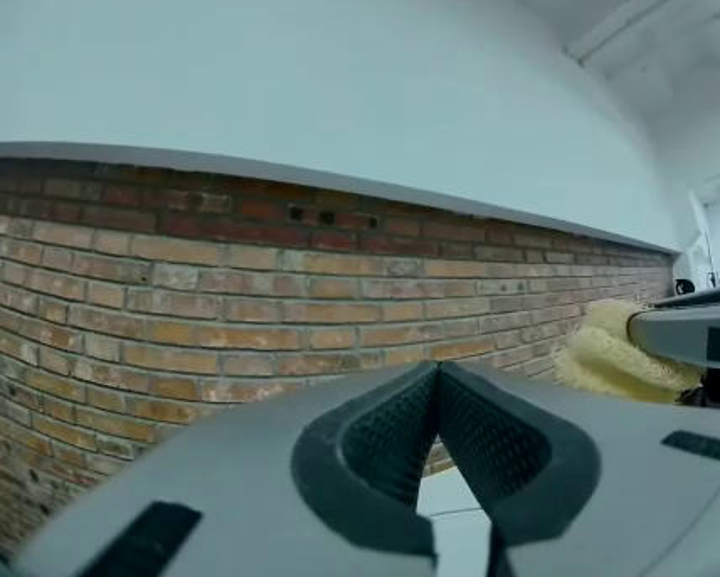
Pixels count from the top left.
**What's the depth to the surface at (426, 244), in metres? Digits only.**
0.690

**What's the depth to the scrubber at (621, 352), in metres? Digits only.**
0.108

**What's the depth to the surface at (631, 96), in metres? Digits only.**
1.121

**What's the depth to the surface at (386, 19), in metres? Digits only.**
0.527

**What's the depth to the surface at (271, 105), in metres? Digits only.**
0.460

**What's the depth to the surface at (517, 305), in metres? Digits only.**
0.758

